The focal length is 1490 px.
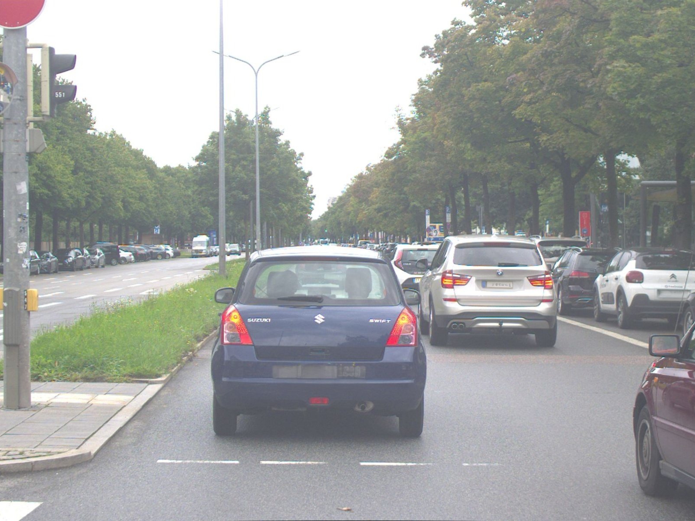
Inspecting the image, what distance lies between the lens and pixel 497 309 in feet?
68.4

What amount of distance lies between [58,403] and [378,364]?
12.7ft

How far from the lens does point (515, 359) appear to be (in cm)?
1986

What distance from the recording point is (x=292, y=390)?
1067cm

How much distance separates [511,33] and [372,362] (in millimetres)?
36876

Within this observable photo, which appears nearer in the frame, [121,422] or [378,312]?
[378,312]

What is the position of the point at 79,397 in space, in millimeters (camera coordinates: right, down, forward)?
(-2515, 1279, 13944)

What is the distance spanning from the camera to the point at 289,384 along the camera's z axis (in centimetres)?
1080

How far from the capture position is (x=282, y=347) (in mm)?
10848

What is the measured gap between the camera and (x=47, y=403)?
44.1ft

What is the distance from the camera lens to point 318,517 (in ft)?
27.7

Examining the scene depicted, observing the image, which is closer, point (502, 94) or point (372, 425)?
point (372, 425)

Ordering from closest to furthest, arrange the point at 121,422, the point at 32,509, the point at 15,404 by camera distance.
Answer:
the point at 32,509, the point at 121,422, the point at 15,404

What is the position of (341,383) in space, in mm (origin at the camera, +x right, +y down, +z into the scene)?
(-41, 889, 10814)

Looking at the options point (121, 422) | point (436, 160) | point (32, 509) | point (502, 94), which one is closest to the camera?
point (32, 509)

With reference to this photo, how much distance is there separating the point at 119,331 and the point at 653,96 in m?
12.9

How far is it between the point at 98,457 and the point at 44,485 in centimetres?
83

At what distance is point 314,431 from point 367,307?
98cm

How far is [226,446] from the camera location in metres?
11.1

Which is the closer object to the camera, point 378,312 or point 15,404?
point 378,312

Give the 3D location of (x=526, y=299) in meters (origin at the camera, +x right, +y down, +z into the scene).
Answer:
(2.51, 0.54, 20.85)

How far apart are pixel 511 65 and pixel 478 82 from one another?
21.7ft

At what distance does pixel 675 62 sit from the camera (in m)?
27.1
